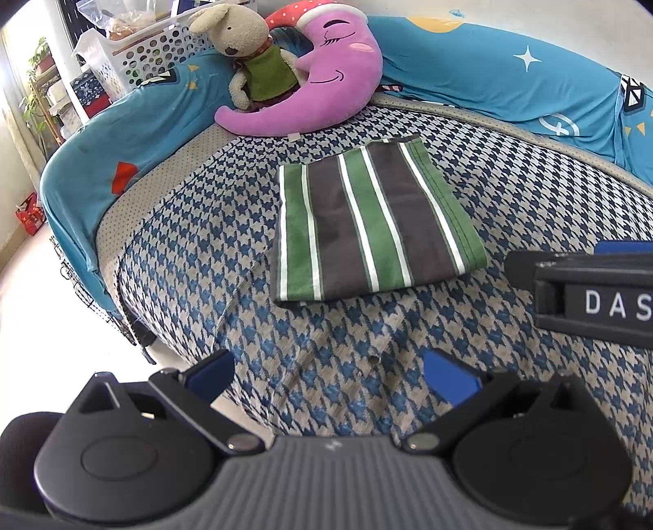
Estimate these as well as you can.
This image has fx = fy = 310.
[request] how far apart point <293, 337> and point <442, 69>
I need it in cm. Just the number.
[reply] 52.7
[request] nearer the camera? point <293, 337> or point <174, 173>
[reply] point <293, 337>
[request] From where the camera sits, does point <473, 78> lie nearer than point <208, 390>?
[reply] nope
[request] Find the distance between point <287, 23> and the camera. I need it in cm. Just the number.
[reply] 41.6
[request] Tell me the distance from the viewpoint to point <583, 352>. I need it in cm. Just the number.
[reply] 21.8
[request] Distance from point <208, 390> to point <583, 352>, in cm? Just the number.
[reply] 31.5
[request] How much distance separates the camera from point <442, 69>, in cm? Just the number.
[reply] 43.5
